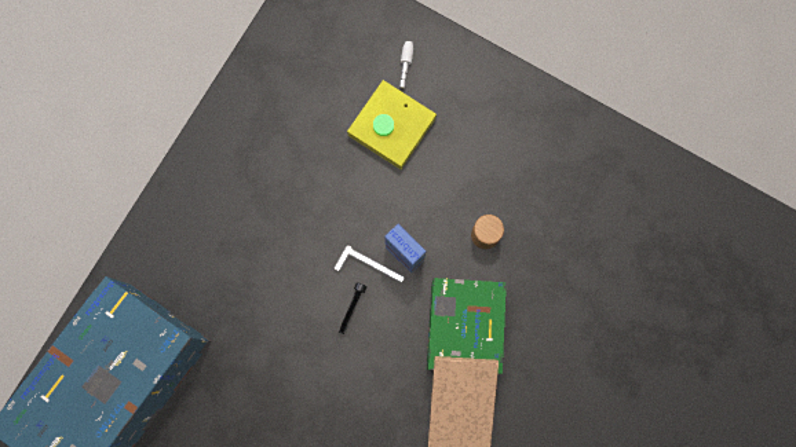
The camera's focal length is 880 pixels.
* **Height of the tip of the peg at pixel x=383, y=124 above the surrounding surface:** 0.009 metres
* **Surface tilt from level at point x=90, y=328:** 0 deg
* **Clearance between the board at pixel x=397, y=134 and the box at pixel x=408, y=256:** 0.072 metres
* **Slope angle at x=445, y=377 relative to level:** 25 deg
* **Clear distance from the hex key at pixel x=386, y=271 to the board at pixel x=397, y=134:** 0.101 metres
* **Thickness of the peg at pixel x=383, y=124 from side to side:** 0.022 metres
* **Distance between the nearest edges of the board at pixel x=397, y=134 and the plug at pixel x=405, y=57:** 0.006 metres
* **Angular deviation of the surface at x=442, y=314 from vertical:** 90 deg
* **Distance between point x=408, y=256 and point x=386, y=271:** 0.074 metres
